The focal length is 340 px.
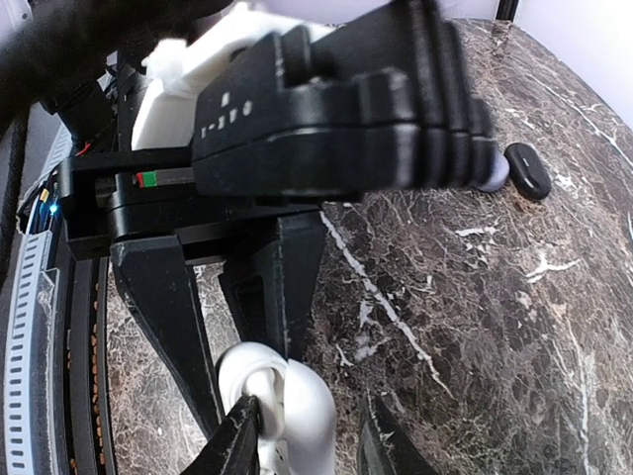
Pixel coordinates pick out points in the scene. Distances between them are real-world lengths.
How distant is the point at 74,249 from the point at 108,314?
17.8 centimetres

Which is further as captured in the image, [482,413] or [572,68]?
[572,68]

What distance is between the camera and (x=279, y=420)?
0.090 m

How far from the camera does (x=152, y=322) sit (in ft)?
0.286

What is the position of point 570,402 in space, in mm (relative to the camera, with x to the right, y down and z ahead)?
(197, 123, 180)

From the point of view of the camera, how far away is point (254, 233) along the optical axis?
12.1 cm

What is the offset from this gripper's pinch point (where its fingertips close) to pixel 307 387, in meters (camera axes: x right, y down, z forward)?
(0.000, -0.007, 0.002)

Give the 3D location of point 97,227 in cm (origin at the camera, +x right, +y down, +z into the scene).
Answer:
(-6.7, -0.4, 9.5)

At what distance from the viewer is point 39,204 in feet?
1.035

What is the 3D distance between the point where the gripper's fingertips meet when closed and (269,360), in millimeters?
19

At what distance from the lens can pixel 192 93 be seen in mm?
64

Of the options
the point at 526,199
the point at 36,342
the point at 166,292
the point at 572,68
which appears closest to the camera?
the point at 166,292

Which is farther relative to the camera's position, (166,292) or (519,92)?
(519,92)

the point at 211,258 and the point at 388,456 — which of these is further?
the point at 211,258

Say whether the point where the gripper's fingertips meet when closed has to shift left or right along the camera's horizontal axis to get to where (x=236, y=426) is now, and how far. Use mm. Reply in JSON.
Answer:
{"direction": "left", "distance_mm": 18}

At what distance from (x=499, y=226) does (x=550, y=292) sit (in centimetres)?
7.3

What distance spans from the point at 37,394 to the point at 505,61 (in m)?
0.700

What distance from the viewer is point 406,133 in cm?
3.1

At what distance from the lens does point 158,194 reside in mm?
90

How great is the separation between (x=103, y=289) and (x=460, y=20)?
0.684 meters

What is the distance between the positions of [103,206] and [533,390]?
27.4 centimetres

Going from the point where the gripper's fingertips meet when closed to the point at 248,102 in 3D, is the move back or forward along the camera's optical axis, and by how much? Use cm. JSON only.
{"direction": "back", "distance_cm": 5.1}

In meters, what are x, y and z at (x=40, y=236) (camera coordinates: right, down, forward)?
(-0.286, -0.002, 0.286)

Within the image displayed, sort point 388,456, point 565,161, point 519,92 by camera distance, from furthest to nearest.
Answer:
point 519,92
point 565,161
point 388,456

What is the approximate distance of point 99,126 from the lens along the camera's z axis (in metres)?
0.341

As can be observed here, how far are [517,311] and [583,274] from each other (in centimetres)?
8.7

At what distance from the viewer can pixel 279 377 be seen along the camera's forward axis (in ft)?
0.317
